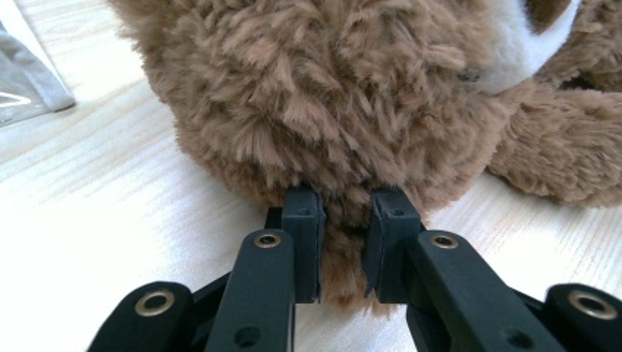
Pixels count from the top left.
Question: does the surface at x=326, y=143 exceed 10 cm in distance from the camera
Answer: no

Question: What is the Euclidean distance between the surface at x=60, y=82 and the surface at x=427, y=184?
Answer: 16.7 cm

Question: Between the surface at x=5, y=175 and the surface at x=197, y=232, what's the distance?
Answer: 8.4 cm

